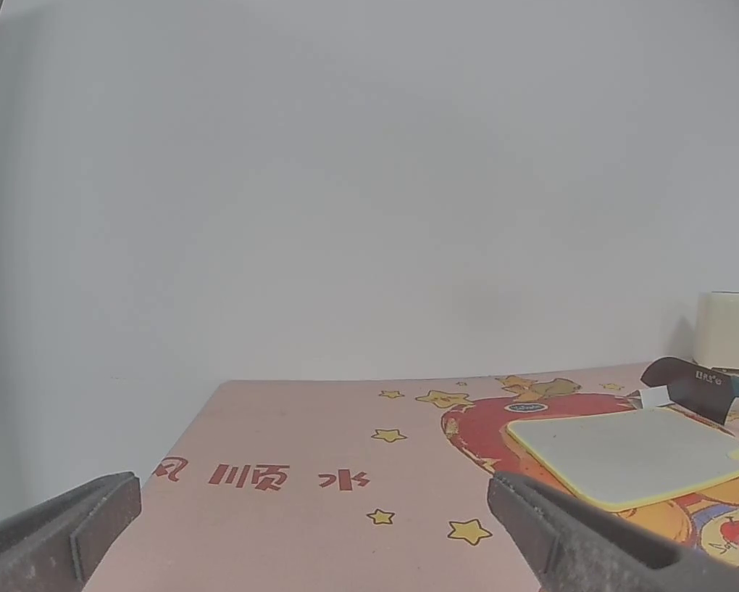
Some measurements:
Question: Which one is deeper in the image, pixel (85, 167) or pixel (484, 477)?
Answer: Checking pixel (484, 477) against pixel (85, 167), the farther from the camera turns out to be pixel (85, 167).

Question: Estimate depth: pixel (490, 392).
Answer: Looking through the camera, pixel (490, 392) is about 58.9 cm away.

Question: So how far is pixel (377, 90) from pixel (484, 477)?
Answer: Pixel (377, 90) and pixel (484, 477) sit about 63.4 cm from each other.

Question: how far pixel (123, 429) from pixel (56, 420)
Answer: The distance from pixel (123, 429) to pixel (56, 420) is 14.8 cm.

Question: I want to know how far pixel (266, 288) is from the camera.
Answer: Pixel (266, 288) has a depth from the camera of 61.7 cm.

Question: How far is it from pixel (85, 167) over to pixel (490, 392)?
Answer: Pixel (490, 392) lies at a distance from pixel (85, 167) of about 80.4 cm.

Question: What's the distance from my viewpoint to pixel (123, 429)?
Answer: In this image, the depth of pixel (123, 429) is roughly 56.7 cm.

